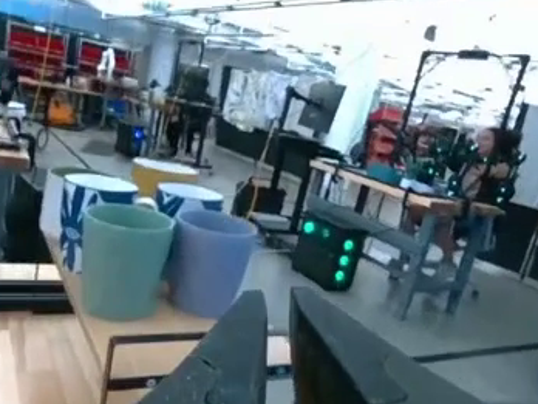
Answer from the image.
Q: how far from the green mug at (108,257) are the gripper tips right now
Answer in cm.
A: ~37.8 cm
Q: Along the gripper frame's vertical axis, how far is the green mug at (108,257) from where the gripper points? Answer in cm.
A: down 13.0 cm
